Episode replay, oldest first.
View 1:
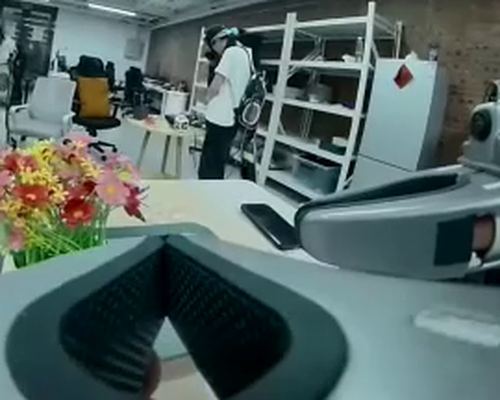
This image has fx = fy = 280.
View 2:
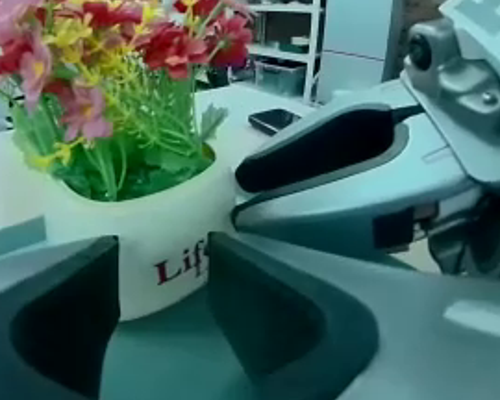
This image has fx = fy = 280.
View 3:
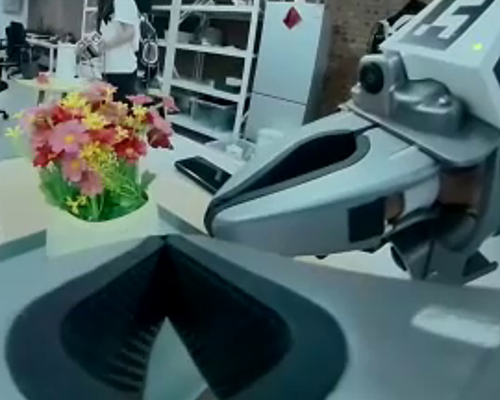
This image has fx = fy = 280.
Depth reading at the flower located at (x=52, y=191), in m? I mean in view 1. About 0.19 metres from the camera.
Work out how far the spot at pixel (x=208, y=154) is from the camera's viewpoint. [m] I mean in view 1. 1.93 metres or so.
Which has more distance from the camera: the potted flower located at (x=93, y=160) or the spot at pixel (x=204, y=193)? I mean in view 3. I think the spot at pixel (x=204, y=193).
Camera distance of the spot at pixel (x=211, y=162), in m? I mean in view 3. The camera is 0.61 metres from the spot at pixel (x=211, y=162).
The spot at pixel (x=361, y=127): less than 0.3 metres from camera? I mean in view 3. yes
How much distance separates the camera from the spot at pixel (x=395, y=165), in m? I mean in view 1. 2.30 metres.
